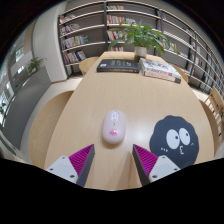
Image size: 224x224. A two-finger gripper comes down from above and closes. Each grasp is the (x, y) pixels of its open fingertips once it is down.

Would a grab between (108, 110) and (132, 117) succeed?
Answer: No

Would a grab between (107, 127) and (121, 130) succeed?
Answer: No

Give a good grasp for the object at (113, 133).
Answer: [[99, 127], [129, 127]]

